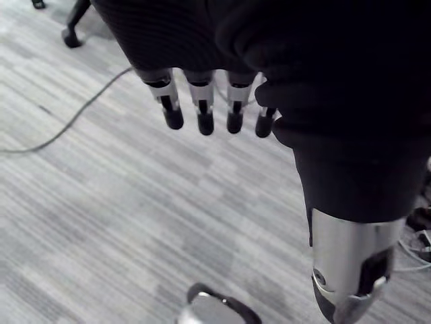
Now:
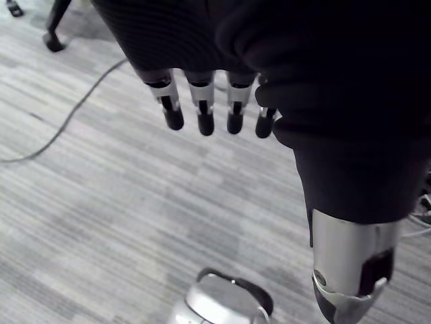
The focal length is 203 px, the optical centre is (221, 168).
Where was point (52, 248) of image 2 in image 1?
[44, 245]
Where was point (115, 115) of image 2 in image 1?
[124, 117]
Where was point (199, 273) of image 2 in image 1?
[190, 288]
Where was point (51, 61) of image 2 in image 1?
[67, 56]
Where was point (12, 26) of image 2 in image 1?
[32, 18]
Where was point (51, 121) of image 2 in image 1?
[59, 116]
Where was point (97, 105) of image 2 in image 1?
[107, 105]
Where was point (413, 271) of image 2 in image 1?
[404, 307]
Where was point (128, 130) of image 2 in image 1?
[135, 133]
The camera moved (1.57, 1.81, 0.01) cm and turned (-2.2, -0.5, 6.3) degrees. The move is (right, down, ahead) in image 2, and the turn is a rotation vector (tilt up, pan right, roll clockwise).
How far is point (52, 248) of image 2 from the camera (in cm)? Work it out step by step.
Match in image 1: (44, 245)
Lens distortion: small
Corrected for the turn = (44, 245) rotated by (2.2, 0.5, -6.3) degrees = (59, 254)
Shift in x = 59 - 52 = 7 px, too small to triangulate
Depth by eye ~ 51.8 cm
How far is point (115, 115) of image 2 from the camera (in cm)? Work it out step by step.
Match in image 1: (124, 117)
Lens distortion: small
Corrected for the turn = (124, 117) rotated by (2.2, 0.5, -6.3) degrees = (120, 120)
Shift in x = 120 - 115 = 5 px, too small to triangulate
Depth by eye ~ 73.2 cm
